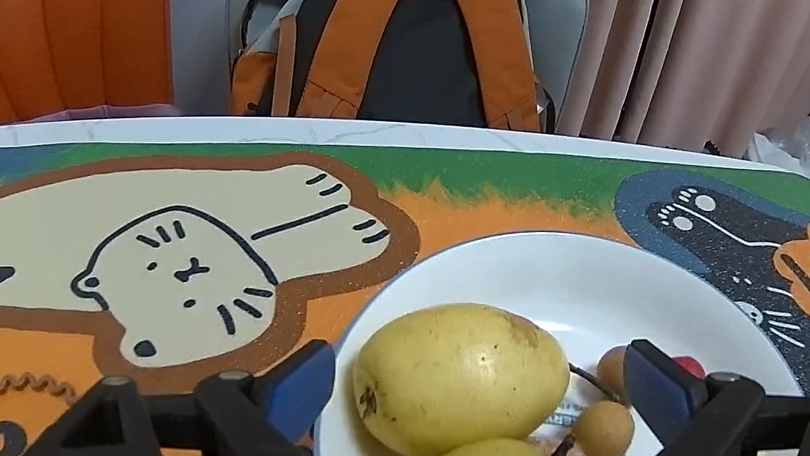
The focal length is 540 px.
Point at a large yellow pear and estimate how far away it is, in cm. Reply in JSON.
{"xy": [444, 378], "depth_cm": 16.7}
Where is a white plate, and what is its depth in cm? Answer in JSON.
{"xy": [601, 293], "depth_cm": 25.9}
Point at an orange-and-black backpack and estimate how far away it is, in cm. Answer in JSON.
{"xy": [392, 32], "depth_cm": 57.6}
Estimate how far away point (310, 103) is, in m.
0.545
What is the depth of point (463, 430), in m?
0.162
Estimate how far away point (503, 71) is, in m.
0.593
